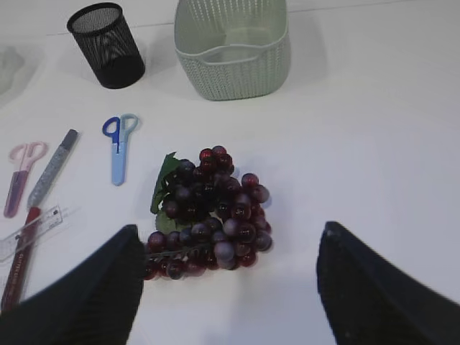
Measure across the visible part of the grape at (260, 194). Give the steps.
Physical size ≈ 1.9 cm
Opposite edges: (253, 187), (266, 200)
Size in pixels = √((266 - 253)² + (200 - 187)²) = 18 px
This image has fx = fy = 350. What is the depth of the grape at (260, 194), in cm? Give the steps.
Depth = focal length · physical size / size in pixels = 350 · 1.9 / 18 = 36.9 cm
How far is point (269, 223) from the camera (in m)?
0.383
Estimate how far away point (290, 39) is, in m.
0.580
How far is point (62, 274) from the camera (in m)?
0.383
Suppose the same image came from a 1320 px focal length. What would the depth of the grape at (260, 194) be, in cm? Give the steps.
Depth = focal length · physical size / size in pixels = 1320 · 1.9 / 18 = 139.3 cm
